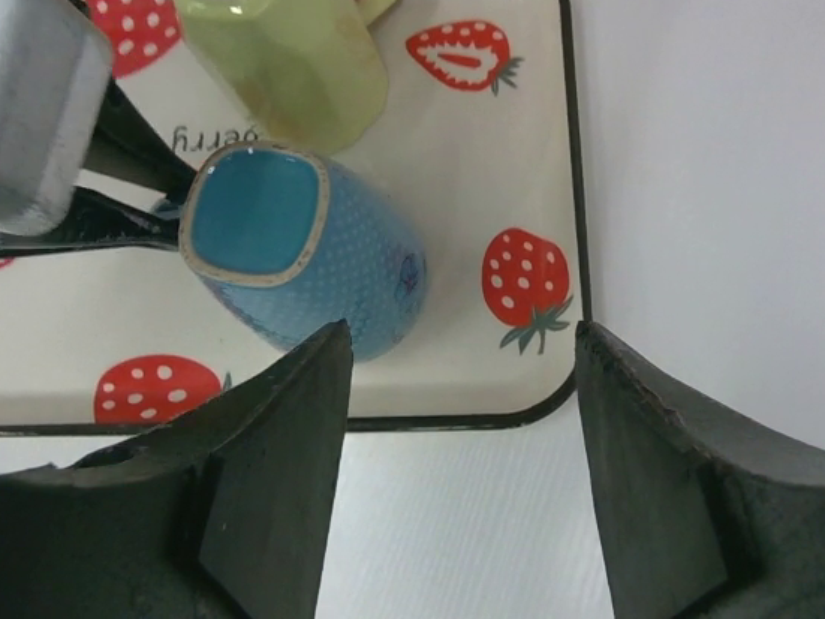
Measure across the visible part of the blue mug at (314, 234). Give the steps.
True size ≈ 6.5 cm
Edge pixels: (247, 323), (359, 178)
Size in the image = √((359 - 247)² + (323 - 178)²) = 183 px
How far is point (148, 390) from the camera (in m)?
0.33
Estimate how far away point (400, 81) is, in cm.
36.5
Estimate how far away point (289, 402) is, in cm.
9.7
